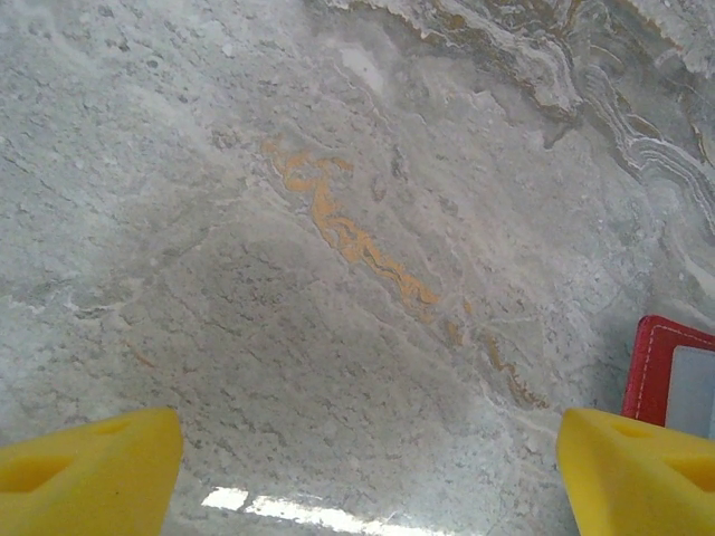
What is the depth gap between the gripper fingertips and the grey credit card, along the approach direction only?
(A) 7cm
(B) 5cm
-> (B)
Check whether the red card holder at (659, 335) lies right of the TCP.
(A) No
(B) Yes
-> (B)
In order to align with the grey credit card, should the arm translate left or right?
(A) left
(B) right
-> (B)
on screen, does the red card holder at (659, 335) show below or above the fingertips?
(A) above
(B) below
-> (A)
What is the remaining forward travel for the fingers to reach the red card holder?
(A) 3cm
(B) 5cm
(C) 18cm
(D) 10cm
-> (B)
